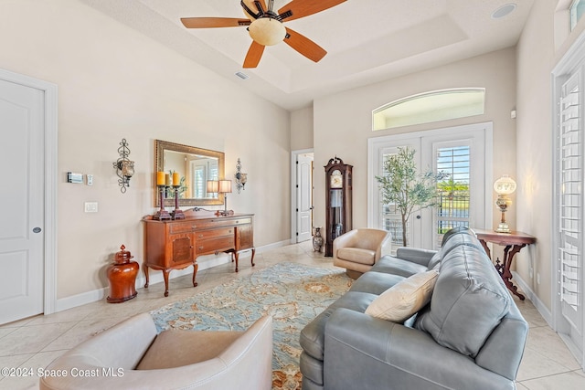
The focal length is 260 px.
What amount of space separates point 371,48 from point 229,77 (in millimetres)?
2590

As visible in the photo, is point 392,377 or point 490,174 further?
point 490,174

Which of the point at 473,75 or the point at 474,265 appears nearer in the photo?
the point at 474,265

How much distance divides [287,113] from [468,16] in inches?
163

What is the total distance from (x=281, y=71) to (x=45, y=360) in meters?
5.23

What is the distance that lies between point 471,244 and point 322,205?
12.8 feet

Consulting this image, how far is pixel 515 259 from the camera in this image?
12.5ft

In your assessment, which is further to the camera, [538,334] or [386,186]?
[386,186]

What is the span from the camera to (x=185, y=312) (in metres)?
2.75

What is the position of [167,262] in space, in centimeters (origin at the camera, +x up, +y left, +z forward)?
(-87, 161, 333)

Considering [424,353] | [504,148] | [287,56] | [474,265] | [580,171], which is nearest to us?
[424,353]

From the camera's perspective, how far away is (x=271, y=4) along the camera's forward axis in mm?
2506

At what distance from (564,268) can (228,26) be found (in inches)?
152

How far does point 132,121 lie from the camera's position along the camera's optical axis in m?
3.52

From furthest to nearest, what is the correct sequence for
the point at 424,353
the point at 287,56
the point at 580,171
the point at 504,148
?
the point at 287,56 → the point at 504,148 → the point at 580,171 → the point at 424,353

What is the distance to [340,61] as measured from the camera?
4.80m

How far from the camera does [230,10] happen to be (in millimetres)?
3559

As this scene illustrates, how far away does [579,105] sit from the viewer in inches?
79.6

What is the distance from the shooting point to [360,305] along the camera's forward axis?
71.2 inches

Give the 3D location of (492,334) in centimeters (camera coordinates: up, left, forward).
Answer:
(-57, -81, 105)

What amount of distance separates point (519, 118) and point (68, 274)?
243 inches

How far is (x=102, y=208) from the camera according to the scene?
10.6ft

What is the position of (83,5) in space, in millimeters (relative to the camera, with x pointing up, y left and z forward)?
(2235, 2455, 3037)
